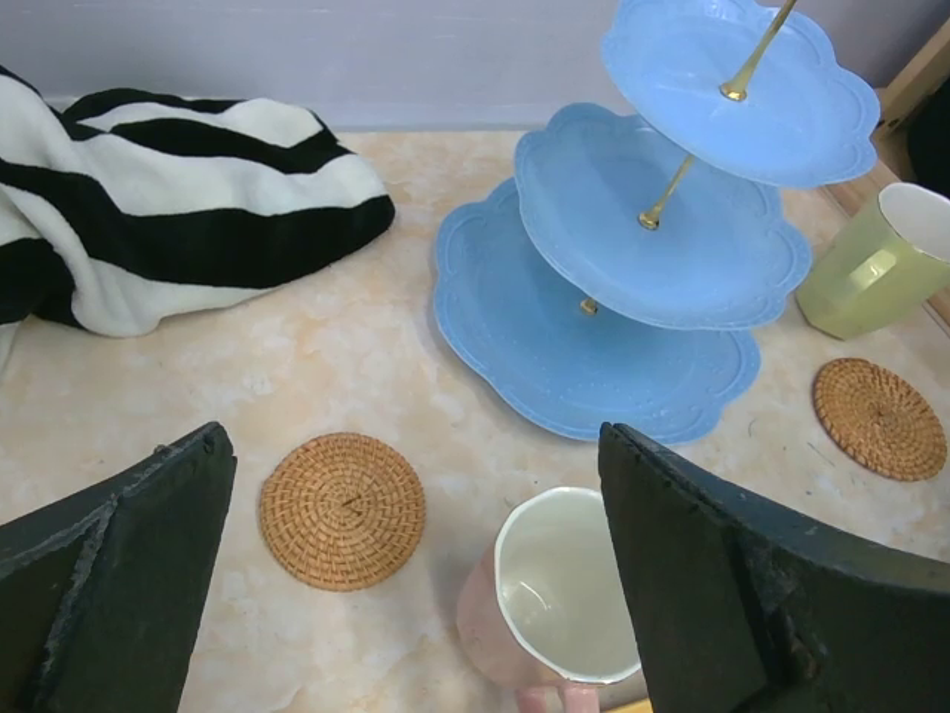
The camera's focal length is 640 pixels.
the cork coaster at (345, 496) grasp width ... 0.095 metres
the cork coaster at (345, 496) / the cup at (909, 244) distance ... 0.431 metres
